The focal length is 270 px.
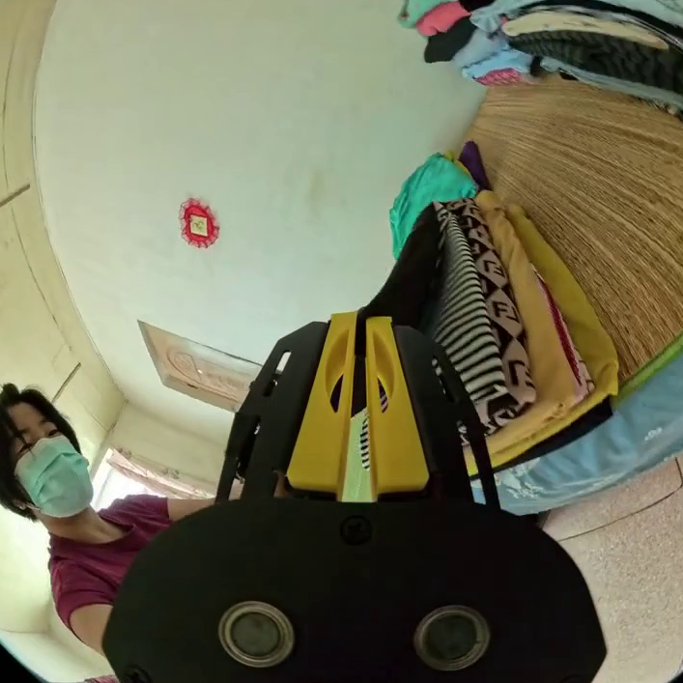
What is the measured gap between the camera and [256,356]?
200.2 centimetres

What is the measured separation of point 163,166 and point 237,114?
1.696 feet

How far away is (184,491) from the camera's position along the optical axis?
9.509ft

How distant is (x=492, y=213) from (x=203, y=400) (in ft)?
10.195

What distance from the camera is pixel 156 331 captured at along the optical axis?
2.107 meters

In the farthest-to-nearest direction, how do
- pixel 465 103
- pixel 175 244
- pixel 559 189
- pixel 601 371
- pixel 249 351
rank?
pixel 249 351 > pixel 175 244 > pixel 465 103 > pixel 559 189 > pixel 601 371

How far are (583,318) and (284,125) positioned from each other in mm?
1196

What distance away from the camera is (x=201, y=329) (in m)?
1.896

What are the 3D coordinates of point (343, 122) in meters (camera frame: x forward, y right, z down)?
(0.851, -0.007, -0.851)

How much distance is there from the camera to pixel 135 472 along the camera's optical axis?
284.0cm

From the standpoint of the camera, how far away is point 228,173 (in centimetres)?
106.7

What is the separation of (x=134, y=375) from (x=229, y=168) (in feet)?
9.598

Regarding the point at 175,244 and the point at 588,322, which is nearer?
the point at 588,322

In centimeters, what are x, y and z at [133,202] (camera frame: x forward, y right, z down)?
(121.8, -125.5, -78.9)

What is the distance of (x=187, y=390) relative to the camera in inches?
108.94

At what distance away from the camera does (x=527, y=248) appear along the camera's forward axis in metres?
0.333

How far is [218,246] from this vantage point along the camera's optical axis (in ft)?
4.486

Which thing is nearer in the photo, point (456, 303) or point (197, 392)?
point (456, 303)

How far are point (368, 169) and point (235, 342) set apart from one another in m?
1.485

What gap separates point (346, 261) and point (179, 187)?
97.6cm

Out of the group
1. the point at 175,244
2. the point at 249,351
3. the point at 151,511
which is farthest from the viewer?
the point at 249,351

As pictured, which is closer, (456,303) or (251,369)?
(456,303)

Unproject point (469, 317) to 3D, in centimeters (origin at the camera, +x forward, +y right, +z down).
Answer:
(23.3, 11.7, -2.1)
